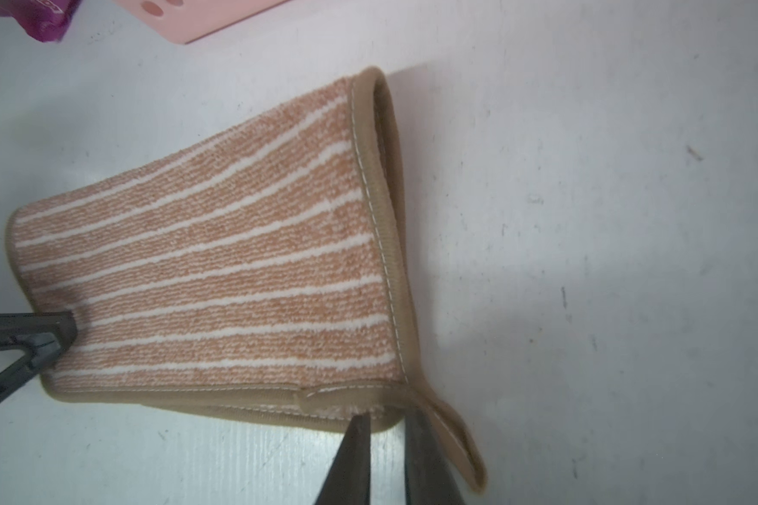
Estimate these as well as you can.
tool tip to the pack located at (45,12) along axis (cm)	20.3
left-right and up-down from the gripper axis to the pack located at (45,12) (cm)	23.6 left, 14.2 up
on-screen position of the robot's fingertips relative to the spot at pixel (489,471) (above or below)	above
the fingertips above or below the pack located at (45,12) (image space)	below
